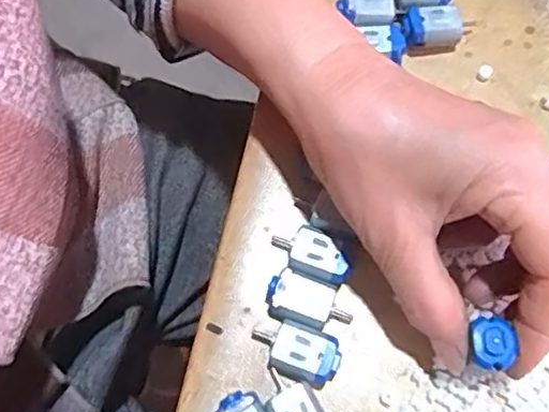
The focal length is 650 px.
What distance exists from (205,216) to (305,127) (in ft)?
0.607

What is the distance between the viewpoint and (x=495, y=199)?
220mm

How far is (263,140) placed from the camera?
30.3 centimetres

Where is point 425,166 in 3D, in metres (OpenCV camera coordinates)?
(0.053, -0.014, 0.226)

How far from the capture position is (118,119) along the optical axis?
410 mm

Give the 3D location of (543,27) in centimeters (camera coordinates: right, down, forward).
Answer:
(13.5, -9.0, 31.8)

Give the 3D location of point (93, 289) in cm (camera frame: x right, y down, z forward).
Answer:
(-9.9, 4.4, 36.8)

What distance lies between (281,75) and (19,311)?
15.0cm

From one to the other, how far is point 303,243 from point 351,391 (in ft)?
0.207

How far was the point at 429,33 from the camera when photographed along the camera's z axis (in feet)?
1.003

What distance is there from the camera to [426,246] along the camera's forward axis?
237mm

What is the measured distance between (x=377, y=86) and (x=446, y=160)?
38mm

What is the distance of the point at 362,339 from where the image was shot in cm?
28.2

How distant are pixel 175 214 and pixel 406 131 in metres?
0.215

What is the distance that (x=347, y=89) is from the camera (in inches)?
9.28

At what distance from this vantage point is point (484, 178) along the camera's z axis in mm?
221

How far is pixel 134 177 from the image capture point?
1.286 feet
